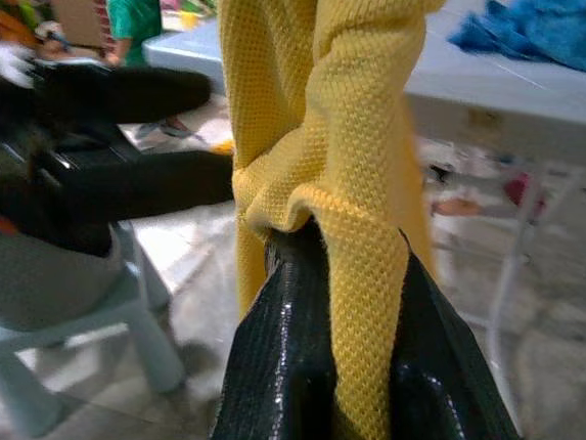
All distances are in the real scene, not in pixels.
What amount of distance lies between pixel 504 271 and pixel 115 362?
901 millimetres

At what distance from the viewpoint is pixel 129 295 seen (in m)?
0.83

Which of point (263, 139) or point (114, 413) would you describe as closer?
point (263, 139)

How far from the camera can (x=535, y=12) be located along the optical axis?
1.572 feet

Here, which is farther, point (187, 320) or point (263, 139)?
point (187, 320)

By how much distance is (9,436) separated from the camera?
2.922ft

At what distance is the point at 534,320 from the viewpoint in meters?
1.04

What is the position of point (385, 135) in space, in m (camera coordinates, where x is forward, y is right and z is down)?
(0.060, 0.013, -0.012)

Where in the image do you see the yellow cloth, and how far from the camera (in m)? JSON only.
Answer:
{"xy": [335, 160], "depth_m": 0.061}

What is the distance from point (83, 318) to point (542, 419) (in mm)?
943

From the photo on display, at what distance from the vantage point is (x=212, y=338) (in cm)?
104.0

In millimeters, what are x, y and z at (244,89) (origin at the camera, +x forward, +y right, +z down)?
(92, -11, -29)

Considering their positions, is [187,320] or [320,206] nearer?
[320,206]

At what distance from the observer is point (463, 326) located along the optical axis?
0.06 m

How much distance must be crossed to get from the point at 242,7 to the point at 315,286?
0.06 m

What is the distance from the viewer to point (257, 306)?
0.07m

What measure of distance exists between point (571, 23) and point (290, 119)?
1.593 ft

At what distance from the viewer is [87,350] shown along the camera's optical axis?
1033 mm
